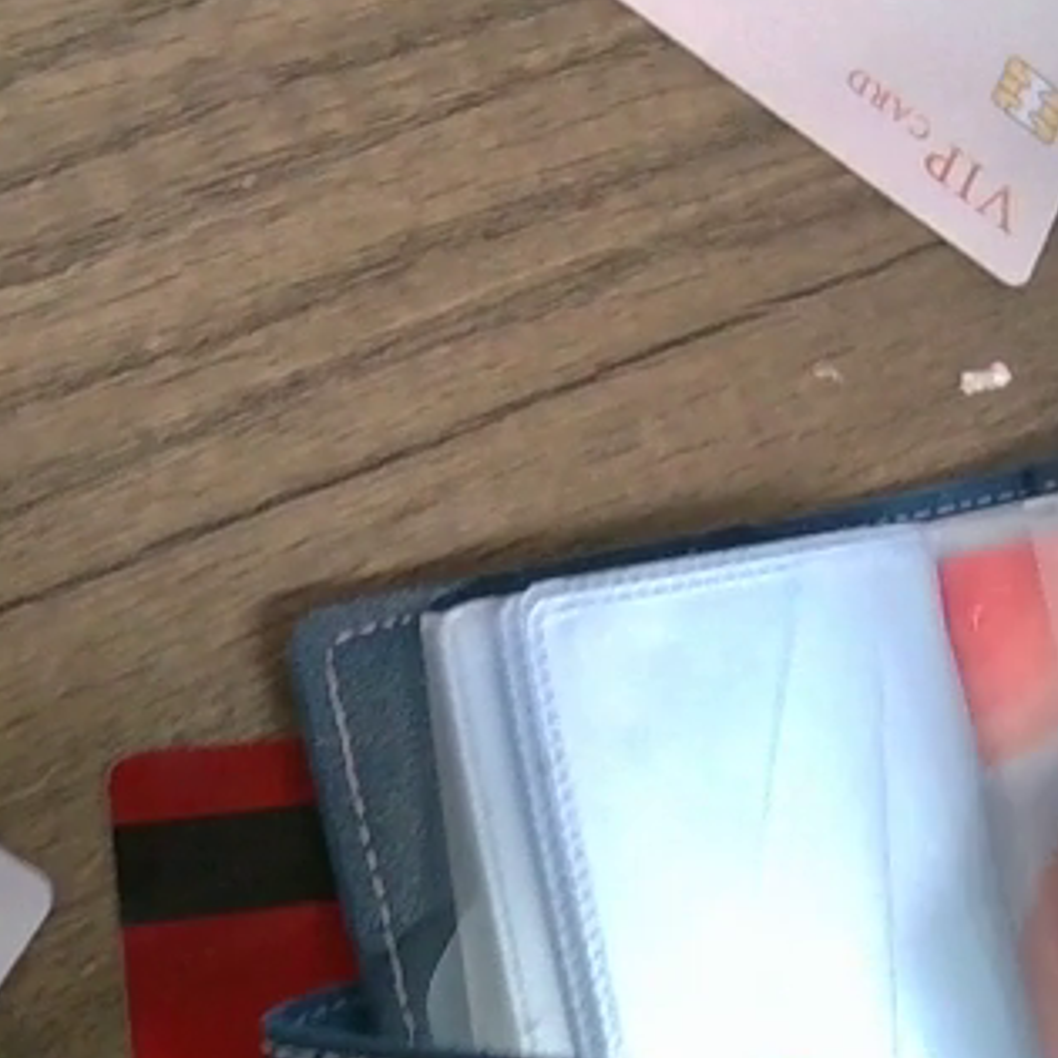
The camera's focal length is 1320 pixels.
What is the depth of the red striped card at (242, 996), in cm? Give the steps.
Physical span ≈ 2.4 cm
Edges: (129, 1006), (353, 987)
Apparent span = √((353 - 129)² + (1006 - 987)²) = 225 px
Depth = focal length · physical span / apparent span = 1320 · 2.4 / 225 = 14.1 cm
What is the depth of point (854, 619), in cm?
15.1
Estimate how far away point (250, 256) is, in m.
0.150
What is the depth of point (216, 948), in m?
0.142
